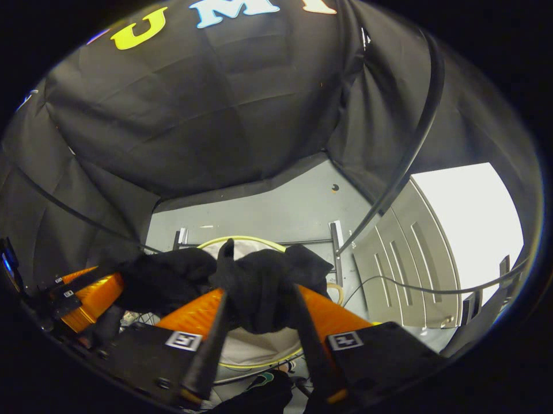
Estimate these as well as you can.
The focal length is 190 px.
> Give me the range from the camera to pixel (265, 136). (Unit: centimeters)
About 85.5 cm from the camera.
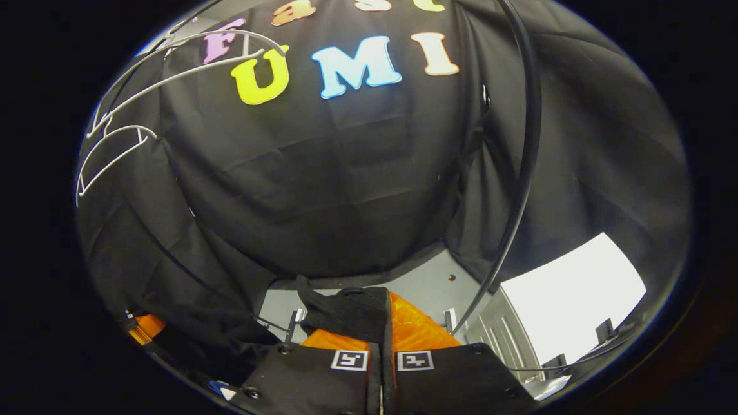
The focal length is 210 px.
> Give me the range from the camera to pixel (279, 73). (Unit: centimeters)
About 66.6 cm from the camera.
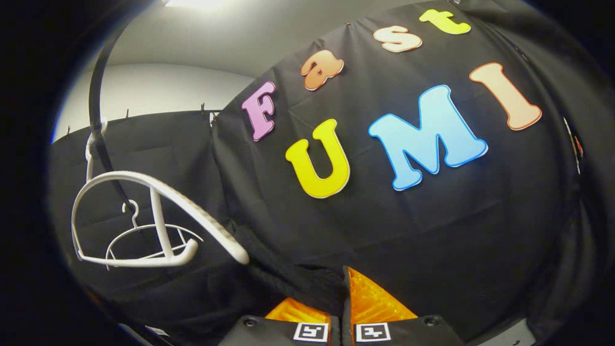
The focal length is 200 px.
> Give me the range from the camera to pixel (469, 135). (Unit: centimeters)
About 44.6 cm from the camera.
